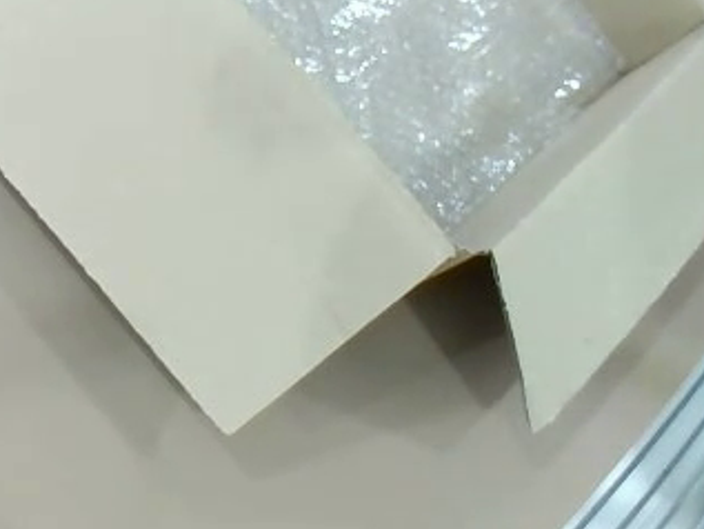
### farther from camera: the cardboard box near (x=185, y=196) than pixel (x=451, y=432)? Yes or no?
No

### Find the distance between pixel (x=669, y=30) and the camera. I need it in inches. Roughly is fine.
Around 19 in

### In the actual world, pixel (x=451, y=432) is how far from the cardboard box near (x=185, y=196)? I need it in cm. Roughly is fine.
Around 19 cm

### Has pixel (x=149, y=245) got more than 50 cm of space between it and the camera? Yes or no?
No

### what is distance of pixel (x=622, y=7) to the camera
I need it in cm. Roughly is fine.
Around 49 cm

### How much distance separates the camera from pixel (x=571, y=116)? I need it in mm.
Around 482 mm

